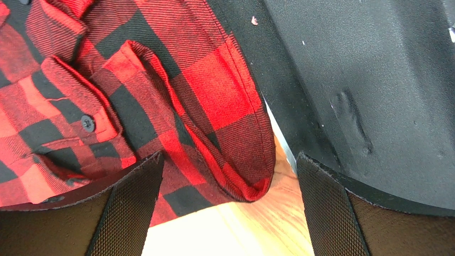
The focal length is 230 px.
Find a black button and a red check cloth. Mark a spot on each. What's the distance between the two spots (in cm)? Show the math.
Black button: at (87, 121), depth ~ 15.4 cm
Red check cloth: at (132, 63), depth ~ 13.0 cm
Offset in the image plane ~ 5.2 cm
Depth offset = 15.4 - 13.0 = 2.4 cm
Straight-line distance = sqrt(offset in the image plane**2 + depth offset**2) = sqrt(5.2**2 + 2.4**2) = 5.7 cm
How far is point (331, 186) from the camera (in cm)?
9.8
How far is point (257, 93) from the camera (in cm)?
12.6
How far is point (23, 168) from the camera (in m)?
0.194
